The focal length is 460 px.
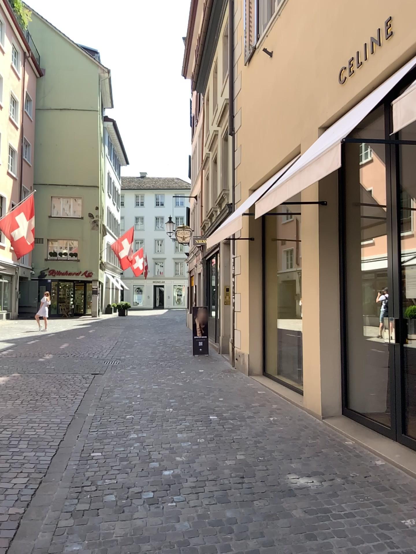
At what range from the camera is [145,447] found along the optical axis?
4449 mm

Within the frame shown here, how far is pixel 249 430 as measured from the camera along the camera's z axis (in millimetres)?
4910

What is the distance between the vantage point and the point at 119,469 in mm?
3943

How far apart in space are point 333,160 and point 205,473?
2.76m

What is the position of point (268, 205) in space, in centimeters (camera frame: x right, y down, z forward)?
(60, -70, 464)

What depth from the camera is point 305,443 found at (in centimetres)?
449

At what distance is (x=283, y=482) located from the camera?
361cm

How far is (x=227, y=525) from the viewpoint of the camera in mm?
2977

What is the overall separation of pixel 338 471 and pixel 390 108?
282 centimetres

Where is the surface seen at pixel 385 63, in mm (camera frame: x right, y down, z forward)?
(1598, -1924, 4180)

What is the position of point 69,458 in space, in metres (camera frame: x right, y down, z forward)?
(-1.27, 1.67, 4.20)

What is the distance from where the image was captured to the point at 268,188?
469 centimetres

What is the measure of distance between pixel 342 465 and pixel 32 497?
2.50 metres

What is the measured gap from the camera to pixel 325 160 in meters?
3.68

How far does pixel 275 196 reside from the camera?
14.8ft
